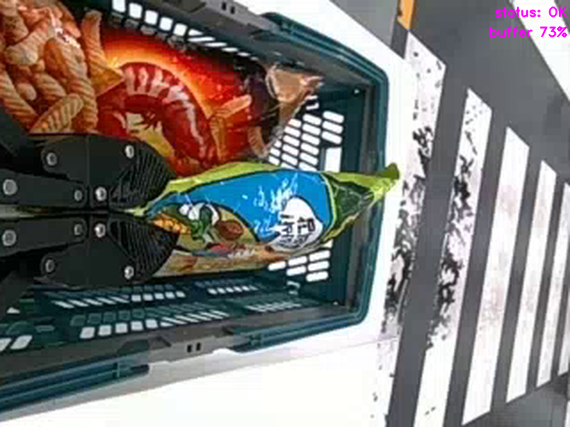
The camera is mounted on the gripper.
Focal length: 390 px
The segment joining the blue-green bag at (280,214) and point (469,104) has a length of 8.4 ft.
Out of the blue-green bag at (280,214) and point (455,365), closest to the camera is the blue-green bag at (280,214).
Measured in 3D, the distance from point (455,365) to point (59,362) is 9.5 ft.
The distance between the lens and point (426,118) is 6.8 ft.
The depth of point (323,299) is 1.2 ft.
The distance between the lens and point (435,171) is 7.3 ft.
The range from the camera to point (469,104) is 7.9 ft.
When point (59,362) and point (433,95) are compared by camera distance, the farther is point (433,95).
